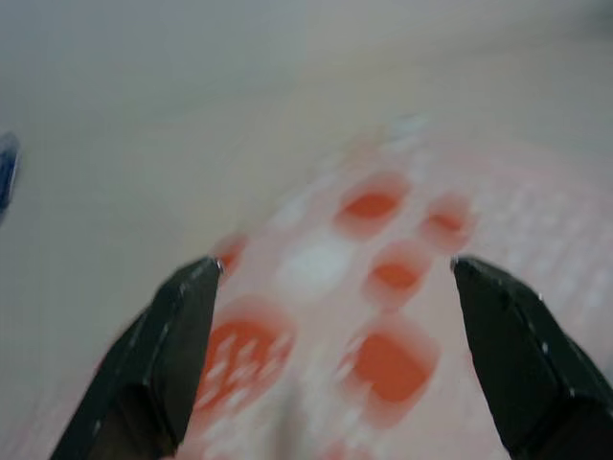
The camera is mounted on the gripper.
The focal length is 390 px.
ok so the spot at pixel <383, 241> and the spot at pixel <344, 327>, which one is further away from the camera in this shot spot at pixel <383, 241>
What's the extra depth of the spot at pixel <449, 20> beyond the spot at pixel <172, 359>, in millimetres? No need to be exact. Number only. 781
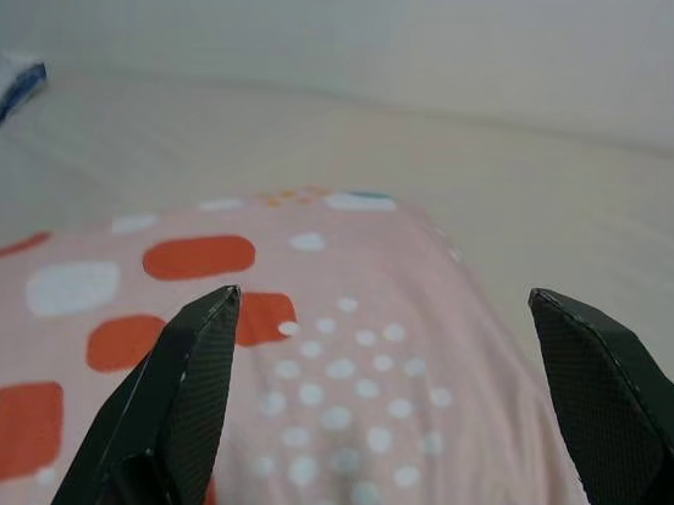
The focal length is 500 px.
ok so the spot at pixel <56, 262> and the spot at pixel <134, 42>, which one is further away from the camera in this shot spot at pixel <134, 42>
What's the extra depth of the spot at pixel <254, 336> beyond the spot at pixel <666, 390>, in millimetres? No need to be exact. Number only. 230
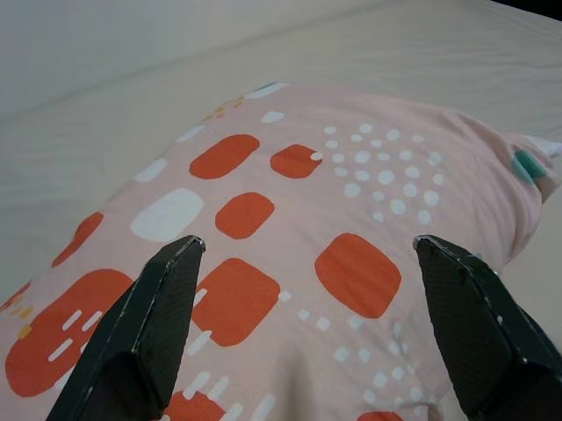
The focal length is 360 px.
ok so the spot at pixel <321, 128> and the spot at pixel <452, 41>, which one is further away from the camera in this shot spot at pixel <452, 41>
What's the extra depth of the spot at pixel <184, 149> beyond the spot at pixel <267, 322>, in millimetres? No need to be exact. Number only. 127
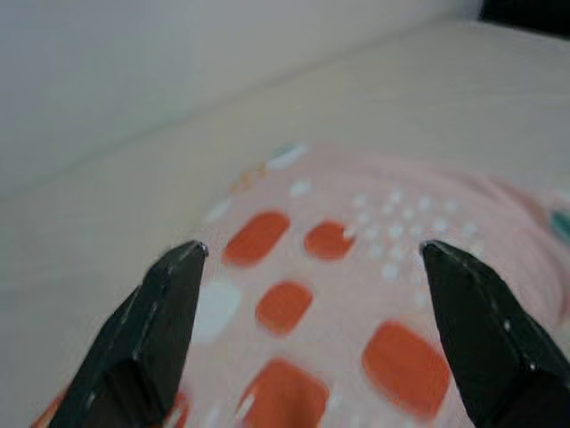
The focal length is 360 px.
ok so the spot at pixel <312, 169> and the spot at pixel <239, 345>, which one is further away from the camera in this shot spot at pixel <312, 169>
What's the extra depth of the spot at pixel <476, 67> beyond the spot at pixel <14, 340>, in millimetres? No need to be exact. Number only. 370
